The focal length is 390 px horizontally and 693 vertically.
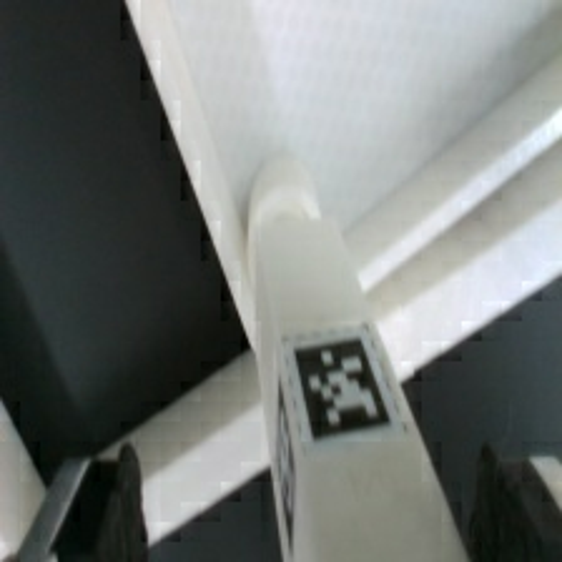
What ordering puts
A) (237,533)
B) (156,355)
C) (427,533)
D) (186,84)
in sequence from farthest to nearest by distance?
1. (237,533)
2. (156,355)
3. (186,84)
4. (427,533)

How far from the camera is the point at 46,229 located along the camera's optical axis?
0.190 m

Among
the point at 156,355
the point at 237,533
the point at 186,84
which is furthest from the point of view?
the point at 237,533

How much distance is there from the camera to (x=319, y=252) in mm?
141

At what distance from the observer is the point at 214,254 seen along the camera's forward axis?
197 millimetres

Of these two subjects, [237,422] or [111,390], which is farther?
[111,390]

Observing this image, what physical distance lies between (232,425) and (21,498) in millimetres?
121

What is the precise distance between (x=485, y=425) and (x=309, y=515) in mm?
184

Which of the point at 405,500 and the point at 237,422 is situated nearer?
the point at 405,500

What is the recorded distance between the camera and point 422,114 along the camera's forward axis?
0.181 meters

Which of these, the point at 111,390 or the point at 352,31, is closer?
the point at 352,31

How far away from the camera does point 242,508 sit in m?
0.238

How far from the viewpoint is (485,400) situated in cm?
22.6

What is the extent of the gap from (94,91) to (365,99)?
0.120 meters

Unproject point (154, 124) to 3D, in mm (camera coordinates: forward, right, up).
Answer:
(179, -59, 39)

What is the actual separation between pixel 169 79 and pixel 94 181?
0.061 m

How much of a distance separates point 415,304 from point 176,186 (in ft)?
0.373

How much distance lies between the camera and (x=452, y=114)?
0.182 metres

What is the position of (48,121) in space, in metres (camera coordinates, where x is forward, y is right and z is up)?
(0.177, -0.105, 0.039)

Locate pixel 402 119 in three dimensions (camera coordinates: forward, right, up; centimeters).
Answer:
(18.1, 5.4, 4.0)

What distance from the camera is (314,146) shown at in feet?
0.600

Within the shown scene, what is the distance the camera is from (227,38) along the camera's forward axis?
170 millimetres

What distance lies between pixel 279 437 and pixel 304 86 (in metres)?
0.098
